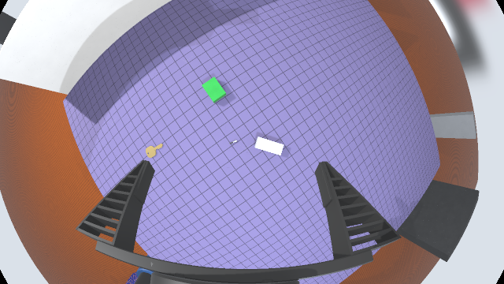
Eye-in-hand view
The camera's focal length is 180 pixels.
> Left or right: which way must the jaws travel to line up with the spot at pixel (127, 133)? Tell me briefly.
I'm going with left.
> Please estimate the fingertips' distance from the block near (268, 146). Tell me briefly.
roughly 29.2cm
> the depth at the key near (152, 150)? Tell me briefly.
37.6cm, roughly.
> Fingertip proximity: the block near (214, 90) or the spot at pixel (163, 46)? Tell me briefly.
The nearer one: the block near (214, 90).
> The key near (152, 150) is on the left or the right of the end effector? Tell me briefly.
I'd say left.
